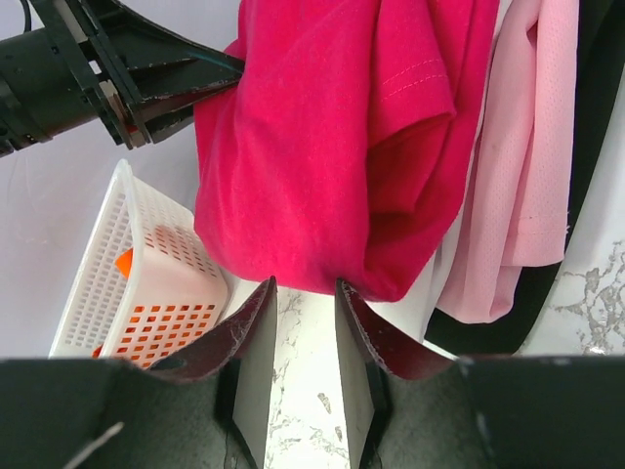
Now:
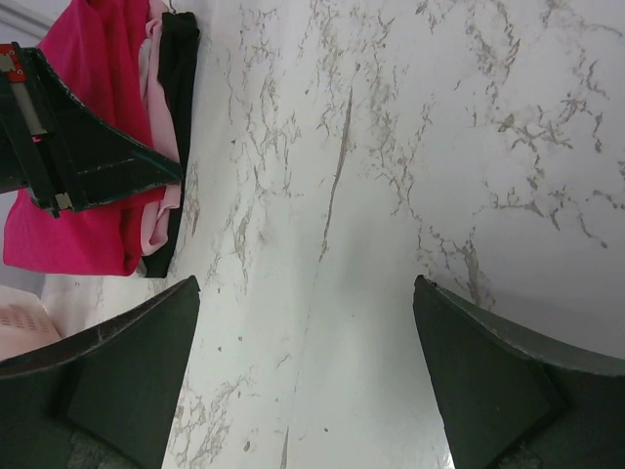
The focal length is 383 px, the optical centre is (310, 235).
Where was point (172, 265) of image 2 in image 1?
hidden
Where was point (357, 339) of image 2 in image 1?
out of view
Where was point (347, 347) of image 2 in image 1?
out of view
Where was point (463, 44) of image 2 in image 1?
out of view
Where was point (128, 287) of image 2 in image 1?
hidden
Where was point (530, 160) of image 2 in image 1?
out of view
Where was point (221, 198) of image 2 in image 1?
out of view
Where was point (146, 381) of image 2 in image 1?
on the gripper
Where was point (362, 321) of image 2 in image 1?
out of view
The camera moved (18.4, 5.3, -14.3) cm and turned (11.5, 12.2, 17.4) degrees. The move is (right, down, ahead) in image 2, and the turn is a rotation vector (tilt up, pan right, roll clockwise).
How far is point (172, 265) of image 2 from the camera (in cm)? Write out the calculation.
In image 1: hidden, so can't triangulate
Depth by eye ≈ 30.6 cm
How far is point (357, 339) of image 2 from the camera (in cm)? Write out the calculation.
In image 1: out of view, so can't triangulate
Depth by eye ≈ 17.1 cm
